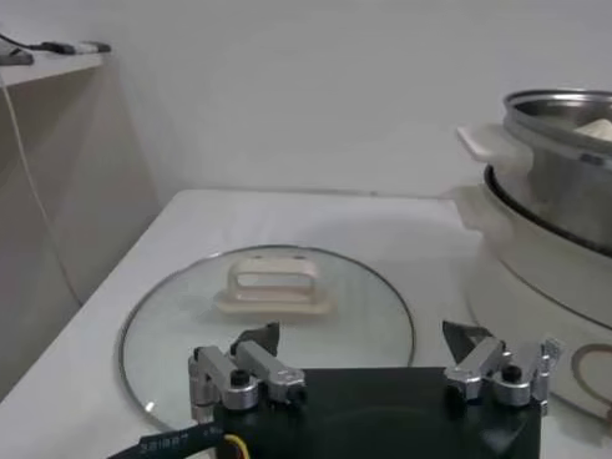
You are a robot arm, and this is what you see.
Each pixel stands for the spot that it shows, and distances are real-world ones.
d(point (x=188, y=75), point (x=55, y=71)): 7.0 inches.
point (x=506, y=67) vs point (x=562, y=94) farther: Point (x=506, y=67).
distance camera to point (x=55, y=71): 20.9 inches.
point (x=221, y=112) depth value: 26.3 inches.
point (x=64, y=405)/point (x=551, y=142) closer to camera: Point (x=551, y=142).
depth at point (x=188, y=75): 25.4 inches.
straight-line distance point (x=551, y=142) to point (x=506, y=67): 15.3 inches.
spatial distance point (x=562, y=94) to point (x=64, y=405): 22.1 inches.
